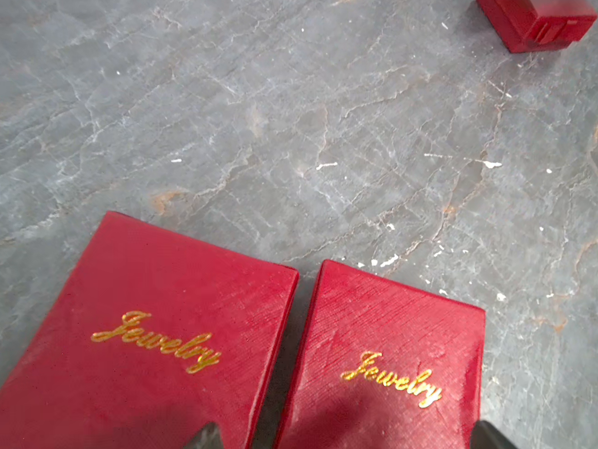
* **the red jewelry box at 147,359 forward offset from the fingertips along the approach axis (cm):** 2.4
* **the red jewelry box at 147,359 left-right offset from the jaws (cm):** 7.3 left
